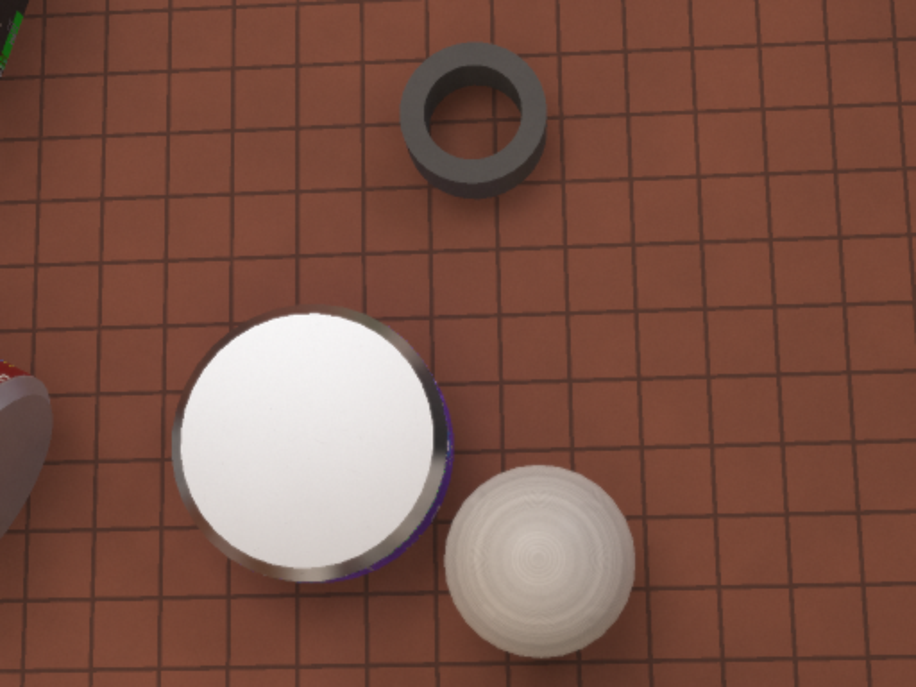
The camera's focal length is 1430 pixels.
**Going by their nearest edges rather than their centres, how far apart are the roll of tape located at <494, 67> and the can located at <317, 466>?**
5cm

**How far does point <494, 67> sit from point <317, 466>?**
14cm

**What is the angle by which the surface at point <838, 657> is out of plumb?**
90 deg

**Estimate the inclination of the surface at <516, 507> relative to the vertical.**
55 deg

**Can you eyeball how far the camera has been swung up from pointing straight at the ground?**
11 deg

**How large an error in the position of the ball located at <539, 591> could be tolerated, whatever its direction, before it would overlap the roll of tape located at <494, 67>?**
9cm

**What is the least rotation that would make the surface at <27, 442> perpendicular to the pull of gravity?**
90 deg

